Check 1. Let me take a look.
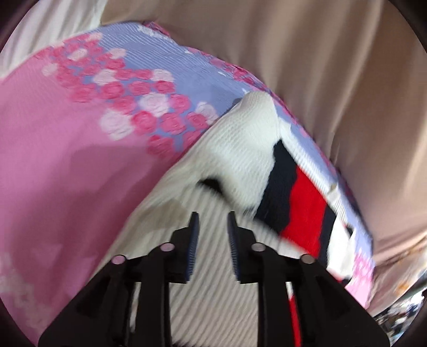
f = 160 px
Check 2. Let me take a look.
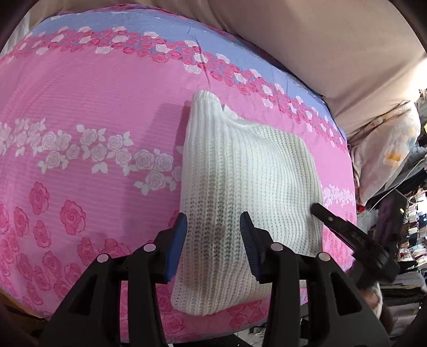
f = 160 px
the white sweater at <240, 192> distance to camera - 7 in
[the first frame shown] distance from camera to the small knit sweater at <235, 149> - 7 in
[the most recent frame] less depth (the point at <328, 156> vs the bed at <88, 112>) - the bed at <88, 112>
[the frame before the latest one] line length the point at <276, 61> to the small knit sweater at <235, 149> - 12 in
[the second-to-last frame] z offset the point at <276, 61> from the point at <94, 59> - 6 in
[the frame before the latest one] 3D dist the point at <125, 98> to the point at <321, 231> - 13 in
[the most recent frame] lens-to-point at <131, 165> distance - 7 in
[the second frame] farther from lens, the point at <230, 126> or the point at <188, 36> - the point at <188, 36>
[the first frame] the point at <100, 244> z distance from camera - 4 in
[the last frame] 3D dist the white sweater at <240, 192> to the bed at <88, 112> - 9 in
